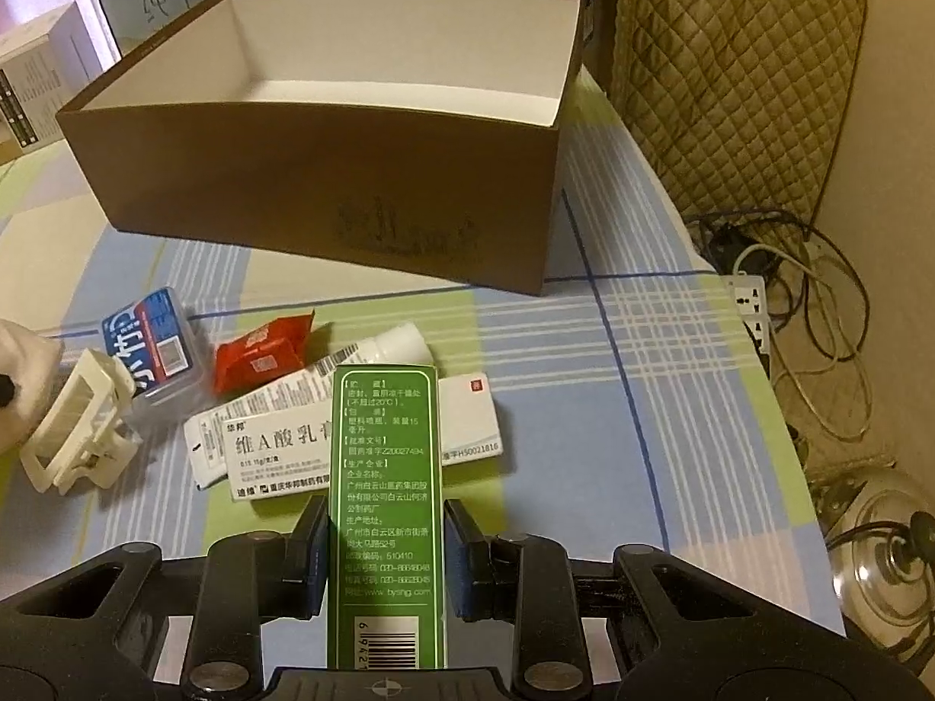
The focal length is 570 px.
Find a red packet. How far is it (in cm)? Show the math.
Pixel: (262, 355)
Edge pixels: (256, 330), (274, 378)
Span in pixels = sqrt((274 - 256)^2 + (378 - 330)^2) = 51 px
Actual span ≈ 2.9 cm
Distance from the camera = focal length * actual span / span in pixels = 570 * 2.9 / 51 = 32.4 cm
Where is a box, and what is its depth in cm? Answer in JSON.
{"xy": [283, 118], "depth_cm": 27.9}
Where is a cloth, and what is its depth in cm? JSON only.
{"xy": [638, 414], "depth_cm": 27.8}
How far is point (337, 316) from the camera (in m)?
0.343
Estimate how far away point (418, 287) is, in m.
0.347
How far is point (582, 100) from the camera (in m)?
0.453
